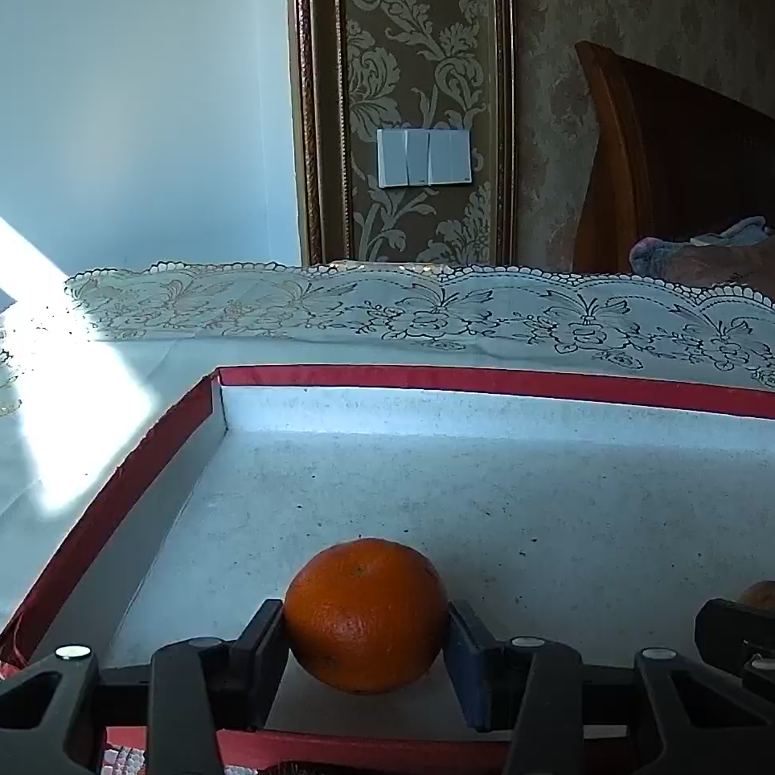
> If the camera turned toward the wooden headboard @ (686,161) and badly overshot, from which edge of the view would the wooden headboard @ (686,161) leave, left or right?
left
> Say someone nudges the wooden headboard @ (686,161) straight toward the middle of the picture. Would it slide right or left?
left
